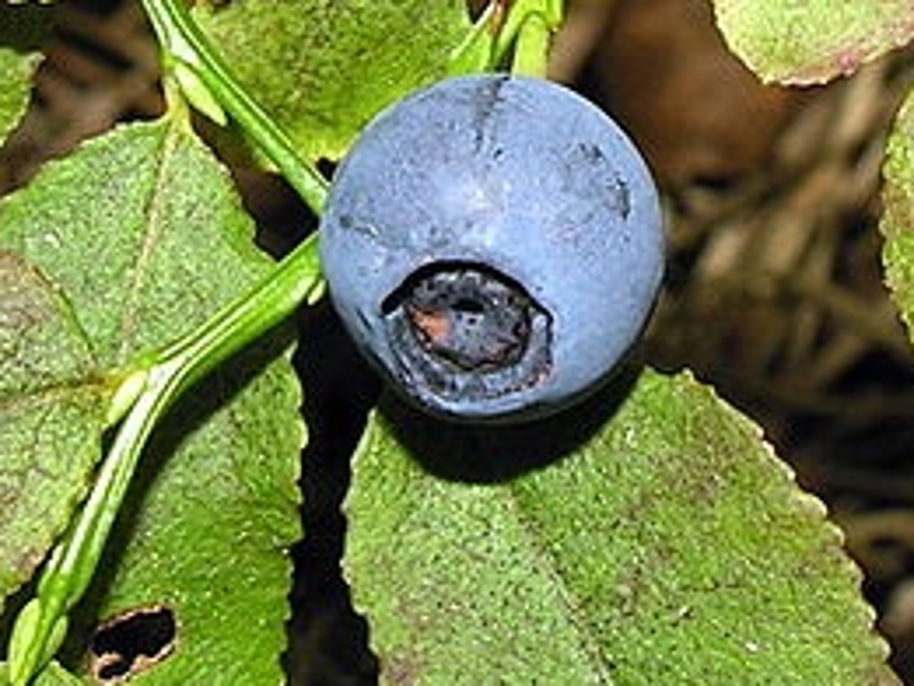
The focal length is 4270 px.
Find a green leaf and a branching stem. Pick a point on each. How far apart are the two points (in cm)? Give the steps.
Green leaf: pixel (197, 481), depth ~ 10.5 cm
Branching stem: pixel (134, 442), depth ~ 10.2 cm
Difference in the image plane ~ 0.2 cm
Depth difference = 10.5 - 10.2 = 0.3 cm
Total distance = sqrt(difference in the image plane**2 + depth difference**2) = sqrt(0.2**2 + 0.3**2) = 0.4 cm
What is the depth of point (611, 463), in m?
0.10
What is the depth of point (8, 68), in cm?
10.6
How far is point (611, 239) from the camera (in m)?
0.10
